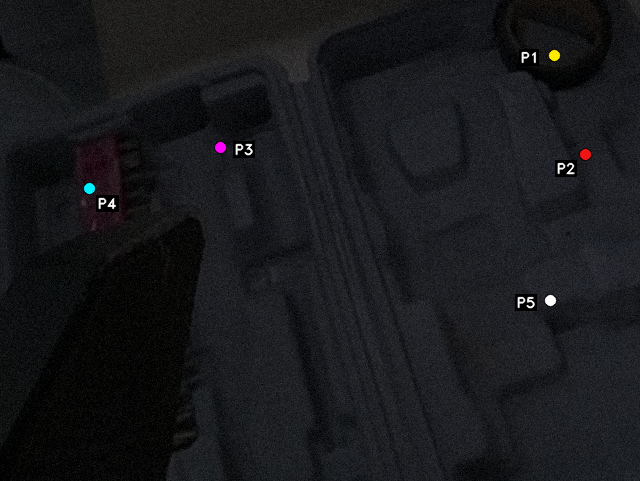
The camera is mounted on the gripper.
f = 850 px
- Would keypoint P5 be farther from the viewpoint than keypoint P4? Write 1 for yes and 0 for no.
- 0
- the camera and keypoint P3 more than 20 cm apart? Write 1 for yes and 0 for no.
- 1
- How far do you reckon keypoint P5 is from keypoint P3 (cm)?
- 14.1 cm
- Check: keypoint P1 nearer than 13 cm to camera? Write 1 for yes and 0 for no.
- 0
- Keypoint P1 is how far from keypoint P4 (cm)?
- 18.1 cm
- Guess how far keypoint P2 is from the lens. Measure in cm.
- 28.9 cm
